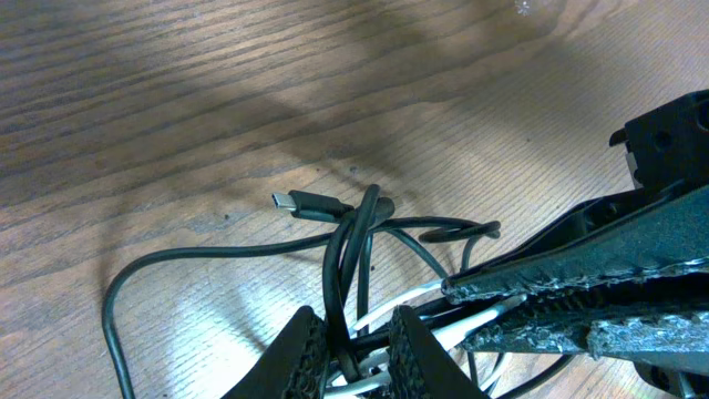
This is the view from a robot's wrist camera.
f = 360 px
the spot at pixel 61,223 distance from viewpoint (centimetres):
17
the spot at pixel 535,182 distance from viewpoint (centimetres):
30
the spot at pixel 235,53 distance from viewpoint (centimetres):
21
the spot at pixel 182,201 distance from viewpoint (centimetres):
19
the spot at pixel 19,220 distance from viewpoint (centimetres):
16
